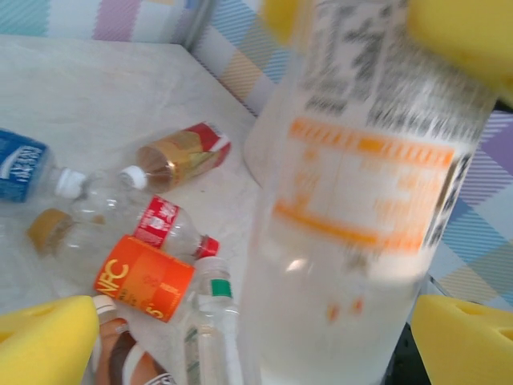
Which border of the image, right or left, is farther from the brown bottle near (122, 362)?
Right
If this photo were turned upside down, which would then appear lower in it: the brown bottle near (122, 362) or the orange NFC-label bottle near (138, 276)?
The orange NFC-label bottle
